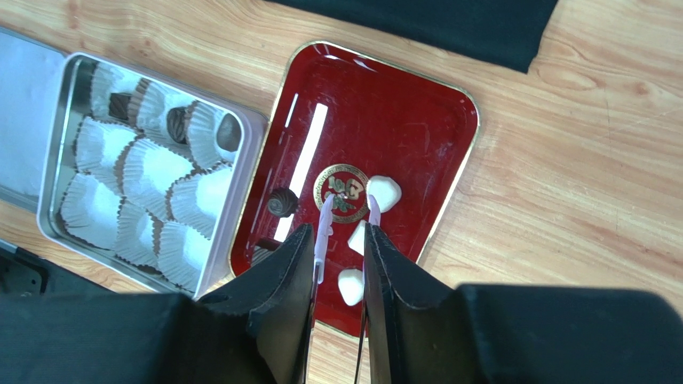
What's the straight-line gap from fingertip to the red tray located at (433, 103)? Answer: approx. 18.6 cm
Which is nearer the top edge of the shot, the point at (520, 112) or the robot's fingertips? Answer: the point at (520, 112)
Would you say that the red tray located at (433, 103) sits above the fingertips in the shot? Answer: yes
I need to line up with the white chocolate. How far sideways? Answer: 4.1 cm to the right
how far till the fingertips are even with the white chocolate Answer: approx. 10.7 cm
